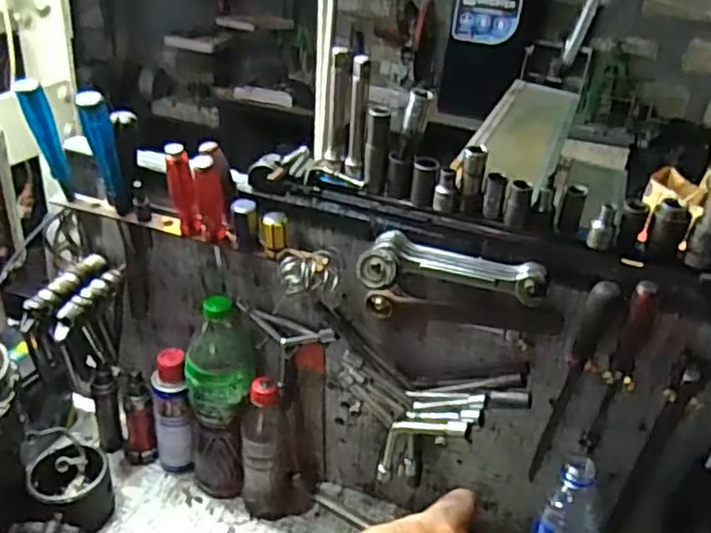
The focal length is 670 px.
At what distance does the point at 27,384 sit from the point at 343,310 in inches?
16.62

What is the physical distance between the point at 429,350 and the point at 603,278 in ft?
0.645

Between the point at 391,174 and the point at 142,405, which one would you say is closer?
the point at 391,174

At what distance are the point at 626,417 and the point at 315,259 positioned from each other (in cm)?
34.3

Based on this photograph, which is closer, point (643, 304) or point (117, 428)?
point (643, 304)

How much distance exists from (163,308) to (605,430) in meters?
0.535

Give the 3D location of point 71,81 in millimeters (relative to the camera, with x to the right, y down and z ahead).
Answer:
(-571, -373, 1338)

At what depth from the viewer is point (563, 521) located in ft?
2.082

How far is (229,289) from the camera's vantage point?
0.751 metres

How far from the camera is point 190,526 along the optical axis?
2.609ft

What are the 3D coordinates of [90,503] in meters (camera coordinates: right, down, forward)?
(-0.315, 0.281, 0.790)

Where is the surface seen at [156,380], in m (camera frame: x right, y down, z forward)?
(-0.243, 0.140, 0.812)

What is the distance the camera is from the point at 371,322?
70.5 cm

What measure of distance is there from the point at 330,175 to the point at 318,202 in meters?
0.033

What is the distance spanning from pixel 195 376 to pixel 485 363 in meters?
0.319

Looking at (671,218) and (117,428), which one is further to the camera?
(117,428)

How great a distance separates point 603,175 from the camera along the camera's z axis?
1.243 meters

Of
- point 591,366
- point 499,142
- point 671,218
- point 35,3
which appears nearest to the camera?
point 671,218

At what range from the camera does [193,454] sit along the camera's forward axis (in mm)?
828

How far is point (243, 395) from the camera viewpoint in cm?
74.6

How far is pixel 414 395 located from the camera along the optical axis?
67.7 centimetres

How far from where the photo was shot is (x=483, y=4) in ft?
8.929

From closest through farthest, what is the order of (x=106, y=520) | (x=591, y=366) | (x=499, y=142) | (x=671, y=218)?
1. (x=671, y=218)
2. (x=591, y=366)
3. (x=106, y=520)
4. (x=499, y=142)
